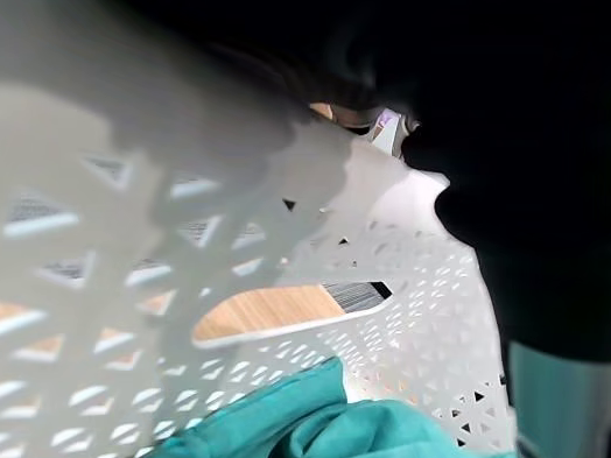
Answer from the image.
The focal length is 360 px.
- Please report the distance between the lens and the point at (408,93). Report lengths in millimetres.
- That's 62 millimetres.
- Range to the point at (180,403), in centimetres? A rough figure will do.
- Approximately 11 centimetres.
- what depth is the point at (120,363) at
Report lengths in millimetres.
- Maybe 83 millimetres.
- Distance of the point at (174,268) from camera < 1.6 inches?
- No
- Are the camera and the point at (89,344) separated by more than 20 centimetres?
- No
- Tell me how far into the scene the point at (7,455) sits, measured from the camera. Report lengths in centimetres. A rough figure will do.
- 8 centimetres or so.
